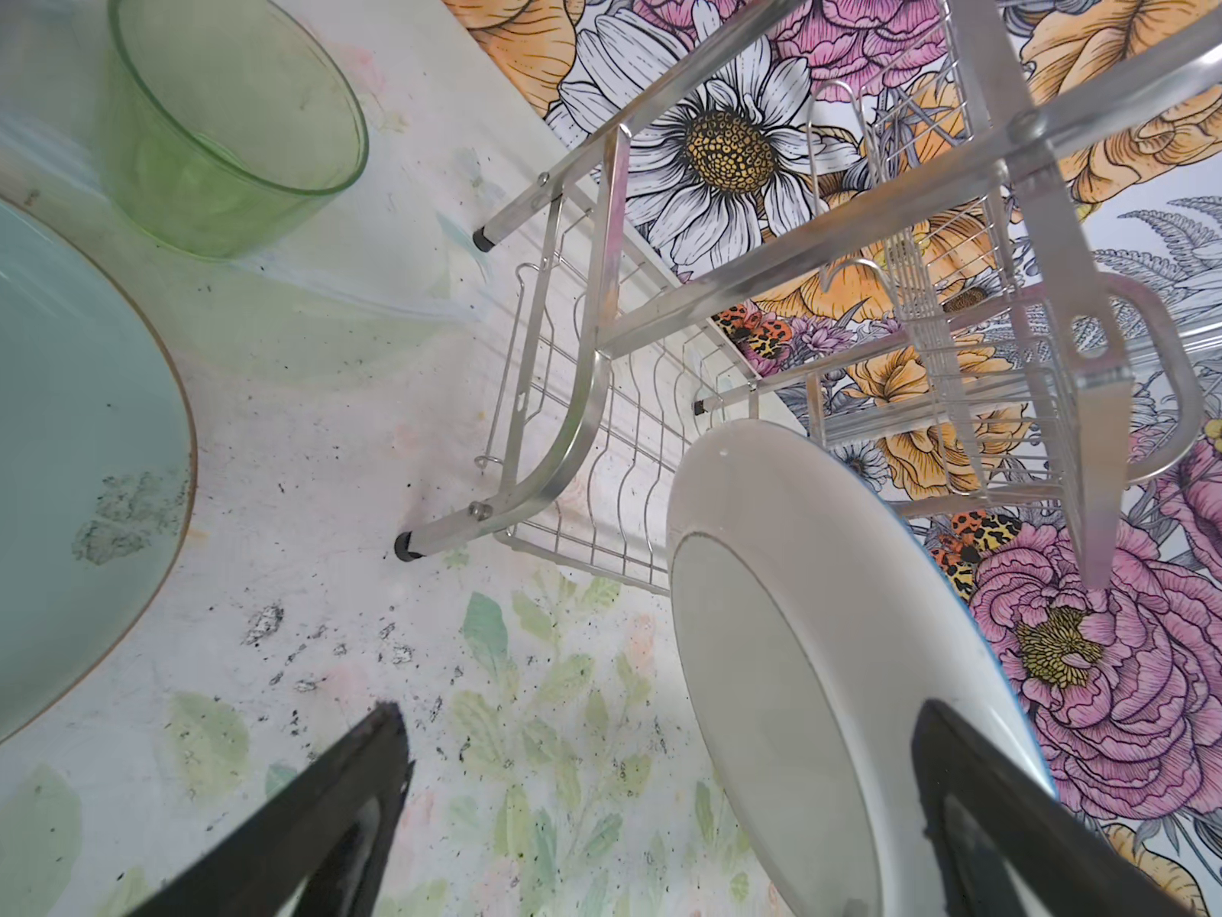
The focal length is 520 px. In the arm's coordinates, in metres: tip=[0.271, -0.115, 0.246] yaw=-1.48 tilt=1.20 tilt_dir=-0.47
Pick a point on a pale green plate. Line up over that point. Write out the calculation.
Pale green plate: pixel (68, 409)
Spot straight below the gripper: (208, 722)
Error right in the image ≈ -0.079 m
Error up in the image ≈ 0.101 m
Image right, in the arm's axes = (cos(yaw), sin(yaw)) = (cos(-1.48), sin(-1.48)) = (0.091, -0.996)
Image up, in the arm's axes = (-sin(yaw), cos(yaw)) = (0.996, 0.091)
Move = error right × image right + error up × image up = -0.079 × (0.091, -0.996) + 0.101 × (0.996, 0.091) = (0.093, 0.088) m
New position = tip + move = (0.271, -0.115) + (0.093, 0.088) = (0.364, -0.027) m
Length of the move = √(0.093² + 0.088²) = 0.128 m
Lined up to begin with (within 0.02 m)? 0.128 ≥ 0.02, so no
